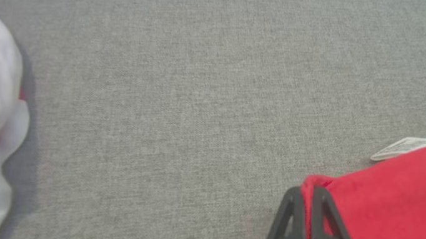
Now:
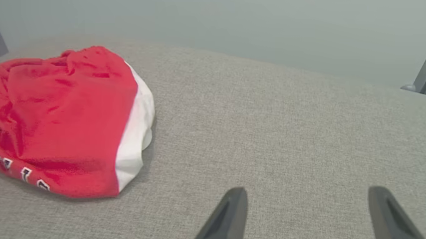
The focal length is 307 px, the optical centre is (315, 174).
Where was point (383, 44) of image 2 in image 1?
out of view
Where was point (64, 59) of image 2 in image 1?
out of view
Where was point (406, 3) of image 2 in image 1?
out of view
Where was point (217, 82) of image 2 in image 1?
out of view
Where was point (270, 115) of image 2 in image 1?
[228, 29]
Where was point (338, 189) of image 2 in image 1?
[367, 148]
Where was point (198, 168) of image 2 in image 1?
[122, 161]
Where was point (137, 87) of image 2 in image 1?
out of view
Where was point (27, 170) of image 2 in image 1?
out of view
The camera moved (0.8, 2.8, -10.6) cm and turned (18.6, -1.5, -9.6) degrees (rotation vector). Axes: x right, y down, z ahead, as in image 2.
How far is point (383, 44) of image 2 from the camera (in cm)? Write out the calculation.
Same point in image 1: out of view, so can't triangulate
Depth by eye ≈ 64.8 cm
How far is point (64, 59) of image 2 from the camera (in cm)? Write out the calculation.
Same point in image 1: out of view, so can't triangulate
Depth by eye ≈ 26.2 cm
